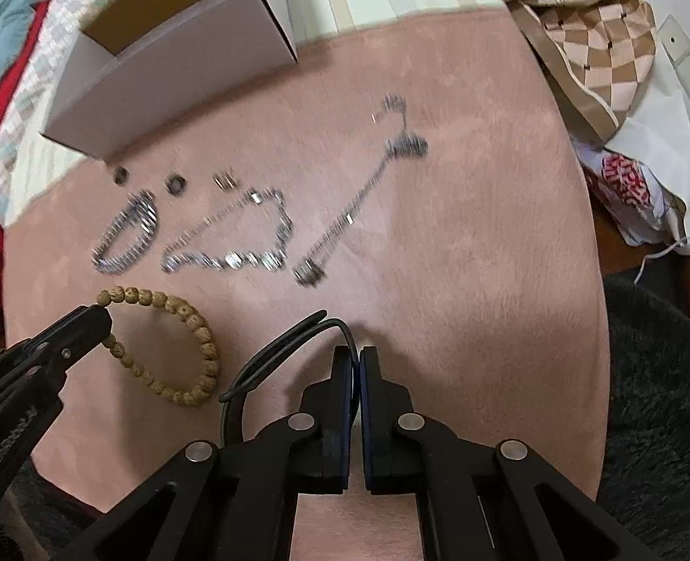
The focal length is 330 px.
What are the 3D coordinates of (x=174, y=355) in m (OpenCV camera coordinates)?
(-0.101, 0.045, 0.173)

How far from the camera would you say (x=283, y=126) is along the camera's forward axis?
0.169m

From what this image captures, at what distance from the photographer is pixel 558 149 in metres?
0.136

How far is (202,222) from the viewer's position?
17.5 centimetres

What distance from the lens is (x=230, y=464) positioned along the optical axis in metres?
0.067

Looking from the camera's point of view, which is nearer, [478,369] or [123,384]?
[478,369]

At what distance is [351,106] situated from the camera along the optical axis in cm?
16.1

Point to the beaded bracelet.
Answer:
[181, 342]

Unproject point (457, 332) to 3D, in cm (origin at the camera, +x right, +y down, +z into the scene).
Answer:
(5.1, 2.4, 14.3)

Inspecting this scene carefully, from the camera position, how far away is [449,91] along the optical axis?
150mm

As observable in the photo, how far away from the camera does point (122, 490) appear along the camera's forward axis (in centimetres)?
18.1

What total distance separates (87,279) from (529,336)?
292 mm

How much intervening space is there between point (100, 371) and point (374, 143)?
0.242m

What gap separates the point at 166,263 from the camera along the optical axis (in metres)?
0.179

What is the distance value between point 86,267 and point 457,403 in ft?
0.878

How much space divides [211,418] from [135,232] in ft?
0.423

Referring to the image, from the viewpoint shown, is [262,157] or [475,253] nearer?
[475,253]

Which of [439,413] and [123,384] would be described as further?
[123,384]
